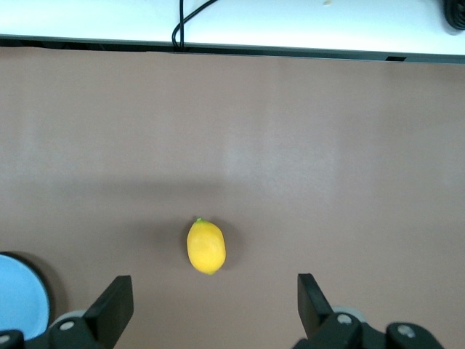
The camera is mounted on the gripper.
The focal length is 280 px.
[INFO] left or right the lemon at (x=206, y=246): Left.
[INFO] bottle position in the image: Not in the image.
